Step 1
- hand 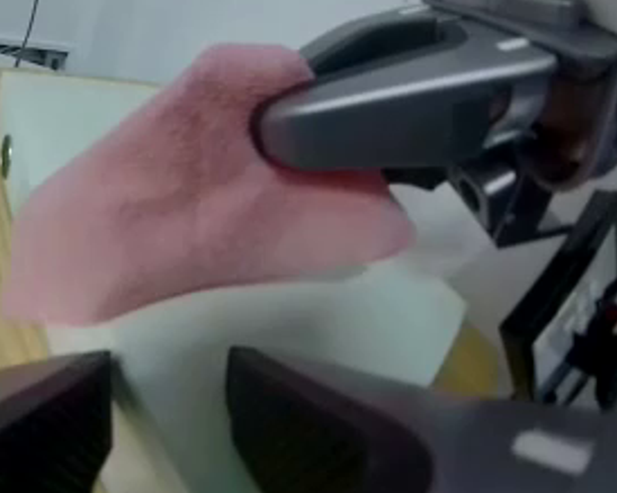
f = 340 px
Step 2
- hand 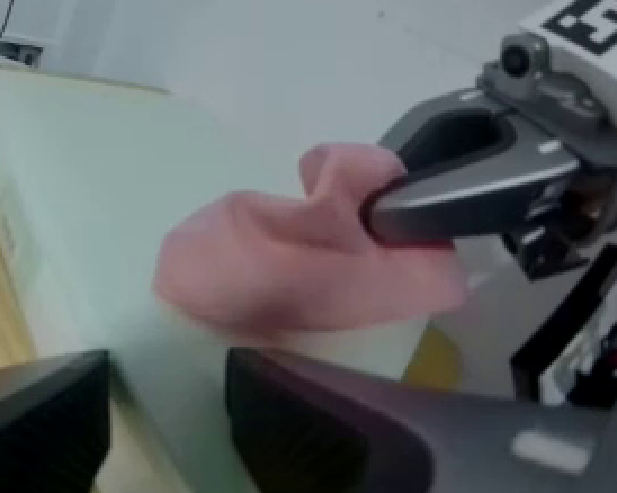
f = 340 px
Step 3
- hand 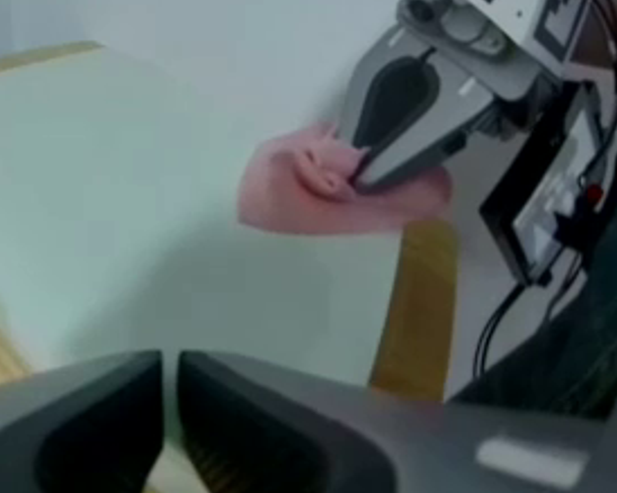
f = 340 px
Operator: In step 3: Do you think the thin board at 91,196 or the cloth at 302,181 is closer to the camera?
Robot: I'd say the thin board.
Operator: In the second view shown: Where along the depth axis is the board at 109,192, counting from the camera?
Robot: Roughly 5.0 inches from the viewpoint.
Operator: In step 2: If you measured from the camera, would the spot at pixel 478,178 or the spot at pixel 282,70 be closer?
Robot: The spot at pixel 478,178 is the nearer one.
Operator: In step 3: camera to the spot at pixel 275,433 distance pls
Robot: About 3.0 inches.
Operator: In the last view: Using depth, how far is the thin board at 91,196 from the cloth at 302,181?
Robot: Just about 5.1 inches.
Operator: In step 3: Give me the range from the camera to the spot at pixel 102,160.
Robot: Close to 6.5 inches.
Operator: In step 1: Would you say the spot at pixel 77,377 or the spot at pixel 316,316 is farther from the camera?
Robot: The spot at pixel 316,316 is more distant.
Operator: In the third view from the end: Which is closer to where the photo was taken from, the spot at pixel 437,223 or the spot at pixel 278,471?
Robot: I'd say the spot at pixel 278,471.
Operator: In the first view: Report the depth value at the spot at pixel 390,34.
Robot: Around 5.5 inches.
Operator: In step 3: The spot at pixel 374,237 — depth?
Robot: 9.0 inches.
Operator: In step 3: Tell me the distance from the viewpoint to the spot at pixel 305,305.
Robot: The camera is 6.7 inches from the spot at pixel 305,305.
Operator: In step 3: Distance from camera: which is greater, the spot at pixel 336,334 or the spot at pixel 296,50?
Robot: The more distant is the spot at pixel 296,50.
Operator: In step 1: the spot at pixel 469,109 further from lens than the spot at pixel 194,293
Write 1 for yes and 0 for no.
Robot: 0
